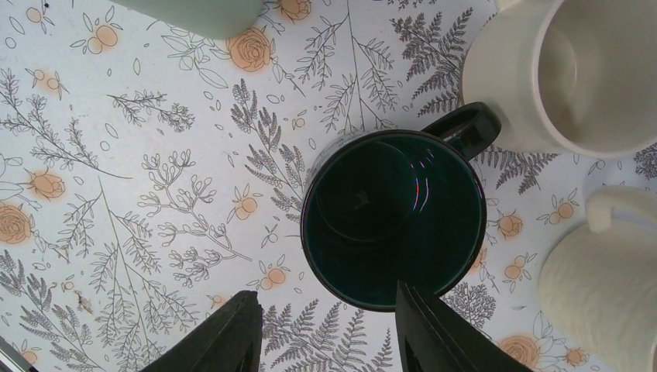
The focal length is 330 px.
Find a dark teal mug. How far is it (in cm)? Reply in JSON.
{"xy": [393, 215], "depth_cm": 23.6}
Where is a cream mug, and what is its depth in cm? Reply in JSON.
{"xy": [559, 67], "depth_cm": 22.9}
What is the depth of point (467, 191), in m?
0.162
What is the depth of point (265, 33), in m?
0.213
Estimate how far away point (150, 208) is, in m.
0.231
